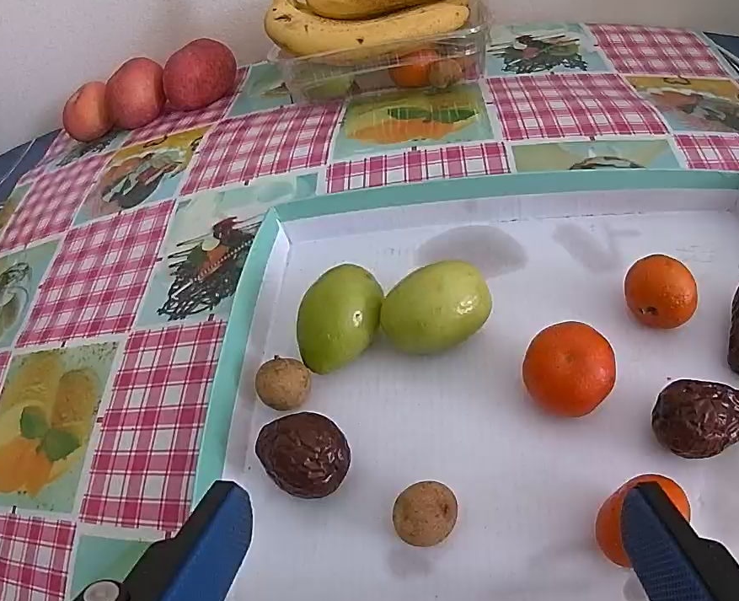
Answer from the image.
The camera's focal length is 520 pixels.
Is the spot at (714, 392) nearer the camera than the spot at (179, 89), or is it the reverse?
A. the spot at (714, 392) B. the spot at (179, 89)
A.
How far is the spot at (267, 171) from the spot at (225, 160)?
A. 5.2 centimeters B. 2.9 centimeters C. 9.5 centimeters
A.
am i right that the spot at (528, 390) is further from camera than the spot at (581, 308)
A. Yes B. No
B.
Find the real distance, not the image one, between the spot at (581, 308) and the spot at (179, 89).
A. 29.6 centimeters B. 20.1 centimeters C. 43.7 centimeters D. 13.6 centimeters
C.
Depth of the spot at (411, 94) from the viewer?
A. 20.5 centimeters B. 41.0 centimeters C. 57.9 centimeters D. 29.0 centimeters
B.
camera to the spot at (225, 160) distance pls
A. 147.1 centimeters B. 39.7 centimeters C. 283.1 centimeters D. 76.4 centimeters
B.
